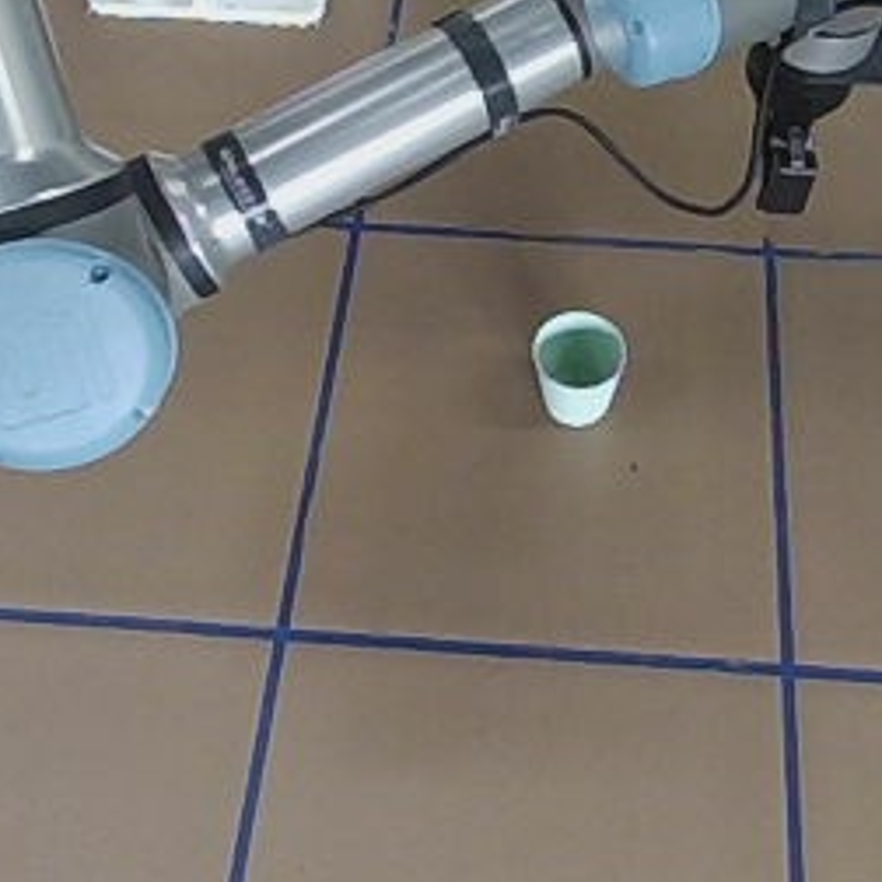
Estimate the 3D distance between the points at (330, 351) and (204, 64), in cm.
39.4
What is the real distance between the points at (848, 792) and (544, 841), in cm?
22.8
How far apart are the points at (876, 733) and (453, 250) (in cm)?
56.3
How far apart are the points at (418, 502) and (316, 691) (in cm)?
17.3
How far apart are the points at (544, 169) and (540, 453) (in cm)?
31.6
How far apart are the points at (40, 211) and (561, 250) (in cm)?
69.0
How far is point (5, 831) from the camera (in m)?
0.939
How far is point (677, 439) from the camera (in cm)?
112.2
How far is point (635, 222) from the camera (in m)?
1.260
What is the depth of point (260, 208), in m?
0.781
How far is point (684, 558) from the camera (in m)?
1.060
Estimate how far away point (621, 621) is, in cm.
103.0
